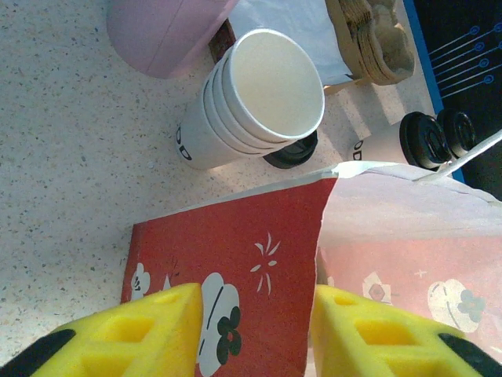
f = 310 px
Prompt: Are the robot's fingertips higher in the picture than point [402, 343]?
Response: Yes.

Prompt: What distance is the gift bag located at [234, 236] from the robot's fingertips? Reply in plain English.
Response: Around 40 millimeters, I'd say.

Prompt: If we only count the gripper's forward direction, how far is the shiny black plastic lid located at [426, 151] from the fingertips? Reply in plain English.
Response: I'd say 310 millimeters.

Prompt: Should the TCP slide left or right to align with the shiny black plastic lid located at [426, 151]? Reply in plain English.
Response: Easy: right.

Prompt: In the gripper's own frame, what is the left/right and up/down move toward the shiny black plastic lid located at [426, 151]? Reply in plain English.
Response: Shift 221 millimeters to the right and 64 millimeters down.

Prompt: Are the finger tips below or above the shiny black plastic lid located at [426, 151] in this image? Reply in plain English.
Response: The finger tips appear below the shiny black plastic lid located at [426, 151] in the image.

